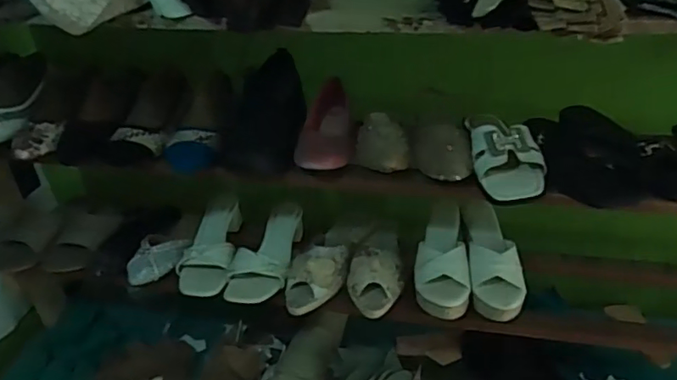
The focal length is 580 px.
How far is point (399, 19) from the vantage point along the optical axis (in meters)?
0.672

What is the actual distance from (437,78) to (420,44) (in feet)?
0.221

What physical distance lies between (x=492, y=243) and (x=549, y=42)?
0.345 metres

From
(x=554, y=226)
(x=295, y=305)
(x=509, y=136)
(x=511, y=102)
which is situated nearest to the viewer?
(x=509, y=136)

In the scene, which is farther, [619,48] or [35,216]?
[35,216]

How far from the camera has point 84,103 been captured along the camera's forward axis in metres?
0.874

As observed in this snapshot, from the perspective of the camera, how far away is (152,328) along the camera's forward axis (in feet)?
3.842

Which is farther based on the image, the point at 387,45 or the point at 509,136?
the point at 387,45

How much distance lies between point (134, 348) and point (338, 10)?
795 mm

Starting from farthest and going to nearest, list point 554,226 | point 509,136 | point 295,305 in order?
1. point 554,226
2. point 295,305
3. point 509,136

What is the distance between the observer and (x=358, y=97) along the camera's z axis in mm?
1068

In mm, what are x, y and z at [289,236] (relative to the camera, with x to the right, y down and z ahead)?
(-83, 79, 988)

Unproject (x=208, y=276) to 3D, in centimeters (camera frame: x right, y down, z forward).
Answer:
(-21.3, 14.1, 94.6)

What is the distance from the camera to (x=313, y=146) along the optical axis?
803 mm

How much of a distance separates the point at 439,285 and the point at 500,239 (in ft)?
0.441

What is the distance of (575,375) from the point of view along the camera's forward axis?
3.292 feet

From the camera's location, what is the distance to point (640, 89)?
92.1cm

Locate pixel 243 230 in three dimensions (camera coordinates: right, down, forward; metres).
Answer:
(-0.180, 0.077, 1.099)

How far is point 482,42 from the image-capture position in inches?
39.31

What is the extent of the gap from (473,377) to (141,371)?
0.619 metres

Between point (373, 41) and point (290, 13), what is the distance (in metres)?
0.345

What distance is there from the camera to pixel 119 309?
119.7cm

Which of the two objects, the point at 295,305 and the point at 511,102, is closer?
the point at 295,305
